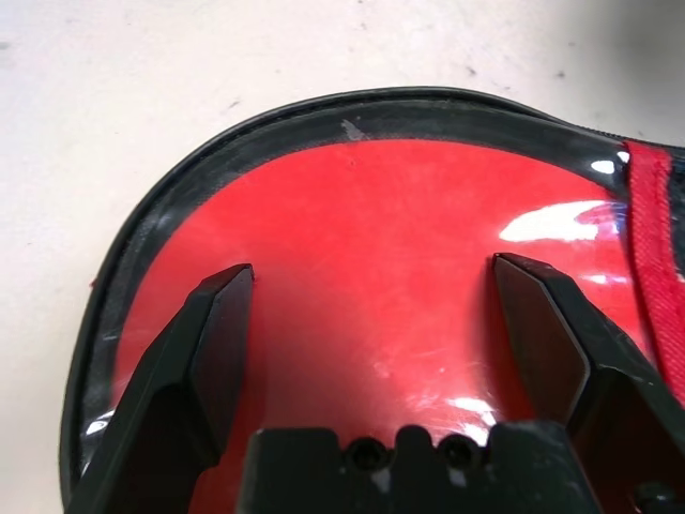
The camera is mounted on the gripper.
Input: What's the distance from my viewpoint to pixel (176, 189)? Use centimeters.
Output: Maybe 13 cm.
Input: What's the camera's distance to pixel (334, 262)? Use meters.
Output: About 0.12 m.
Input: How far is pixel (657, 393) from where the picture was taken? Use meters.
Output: Approximately 0.07 m.
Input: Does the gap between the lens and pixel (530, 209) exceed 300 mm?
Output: no
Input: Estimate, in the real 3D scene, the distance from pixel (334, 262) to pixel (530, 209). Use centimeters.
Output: About 6 cm.
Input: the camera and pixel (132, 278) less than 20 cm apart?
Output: yes
